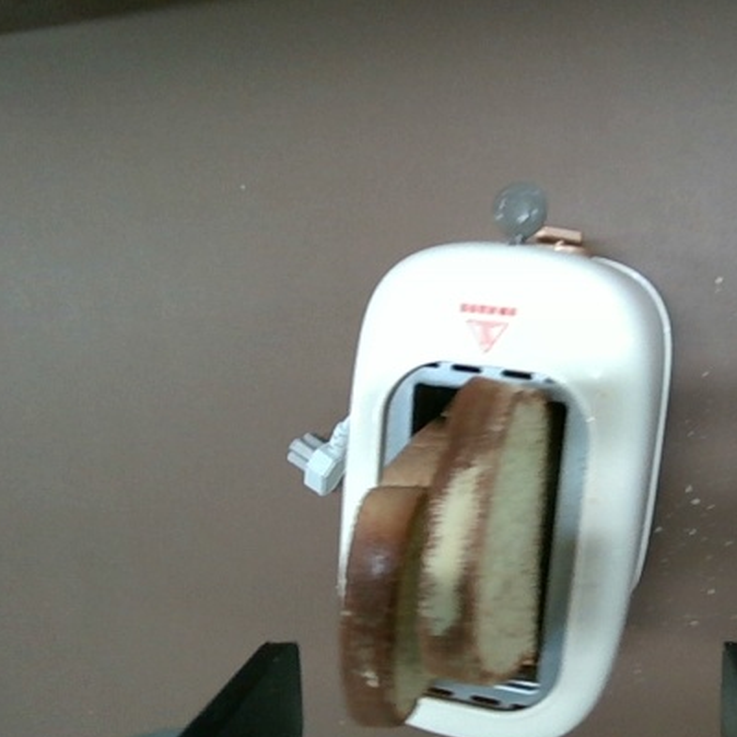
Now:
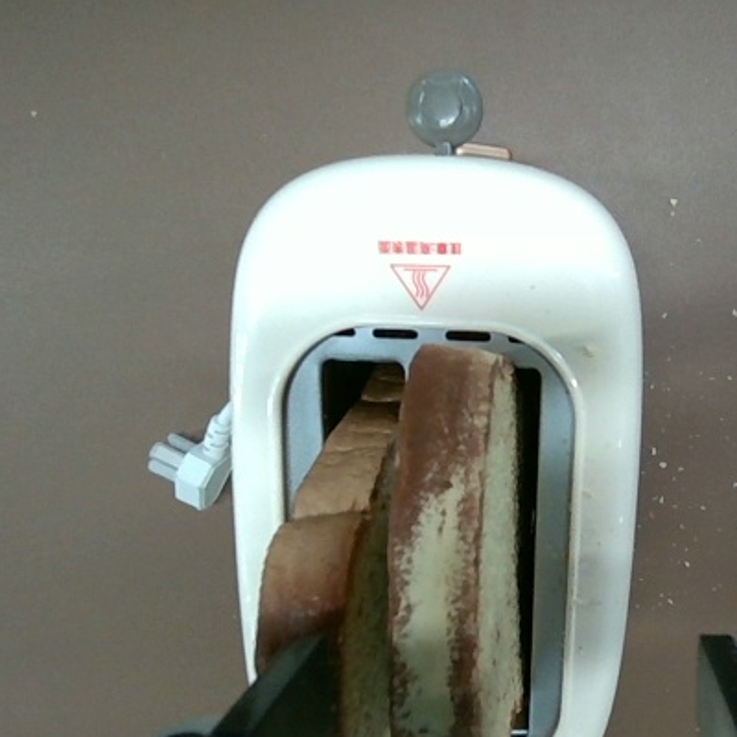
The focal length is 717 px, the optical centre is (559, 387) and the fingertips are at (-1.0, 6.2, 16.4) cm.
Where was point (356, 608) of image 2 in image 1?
[412, 549]
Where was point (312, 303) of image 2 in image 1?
[411, 343]
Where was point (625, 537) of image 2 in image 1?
[625, 537]
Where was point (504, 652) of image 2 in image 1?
[516, 604]
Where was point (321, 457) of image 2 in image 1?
[404, 449]
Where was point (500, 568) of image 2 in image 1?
[516, 540]
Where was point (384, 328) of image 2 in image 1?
[459, 364]
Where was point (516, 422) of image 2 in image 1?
[548, 441]
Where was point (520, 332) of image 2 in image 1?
[553, 375]
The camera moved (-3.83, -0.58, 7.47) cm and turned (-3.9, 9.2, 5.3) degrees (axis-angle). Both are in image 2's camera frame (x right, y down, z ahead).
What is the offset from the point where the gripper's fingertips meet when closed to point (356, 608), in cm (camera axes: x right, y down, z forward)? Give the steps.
In image 1: (412, 549)
Lens distortion: small
Corrected for the turn = (412, 549) rotated by (3.9, -9.2, -5.3) degrees = (304, 523)
Parallax in y = 523 - 608 = -85 px
Pixels from centre = 523 - 387 = 136 px
Depth = (focal length · move down - pixels from centre · move ahead) / parallax = (717 · (-0.58) - 136 · 7.47) / (-85) = (-415.86 - 1015.92) / (-85) = -1431.78 / (-85) = 16.8 cm
Right of the camera = (x - centre x) · depth / focal length = (356 - 559) · 16.8 / 717 = -4.8 cm
Down from the camera = (y - centre y) · depth / focal length = (608 - 387) · 16.8 / 717 = 5.2 cm
Offset = (right, down, depth) - fingertips = (-4.8, 5.2, 16.8) - (-1.0, 6.2, 16.4) = (-3.8, -1.0, 0.4) cm
Between the fingers? maybe
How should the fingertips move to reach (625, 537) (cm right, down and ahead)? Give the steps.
In image 1: (625, 537)
Lens distortion: small
Corrected for the turn = (625, 537) rotated by (3.9, -9.2, -5.3) degrees = (521, 485)
Parallax in x = 521 - 625 = -104 px
Pixels from centre = 521 - 559 = -38 px
Depth = (focal length · move right - pixels from centre · move ahead) / parallax = (717 · (-3.83) - (-38) · 7.47) / (-104) = (-2746.11 - (-283.86)) / (-104) = -2462.25 / (-104) = 23.7 cm
Right of the camera = (x - centre x) · depth / focal length = (625 - 559) · 23.7 / 717 = 2.2 cm
Down from the camera = (y - centre y) · depth / focal length = (537 - 387) · 23.7 / 717 = 5.0 cm
Offset = (right, down, depth) - fingertips = (2.2, 5.0, 23.7) - (-1.0, 6.2, 16.4) = (3.2, -1.2, 7.3) cm
Between the fingers? no
